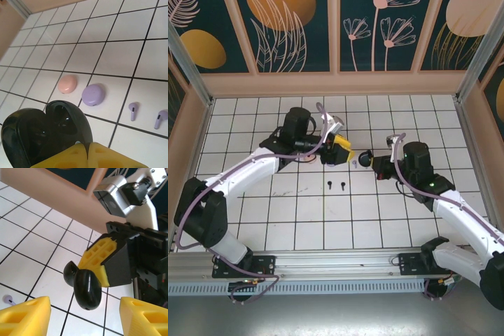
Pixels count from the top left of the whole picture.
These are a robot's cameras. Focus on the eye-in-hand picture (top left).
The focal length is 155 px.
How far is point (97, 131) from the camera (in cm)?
29.9
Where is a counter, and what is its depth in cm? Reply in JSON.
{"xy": [155, 51], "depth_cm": 31.7}
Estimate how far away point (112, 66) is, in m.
0.354
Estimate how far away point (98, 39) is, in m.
0.420
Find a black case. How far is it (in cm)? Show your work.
Location: (45, 136)
Endpoints: (4, 150), (83, 113)
Span in pixels = sqrt((83 - 4)**2 + (150 - 113)**2) = 87 px
Real span ~ 5.1 cm
Distance = focal length * real span / span in pixels = 155 * 5.1 / 87 = 9.1 cm
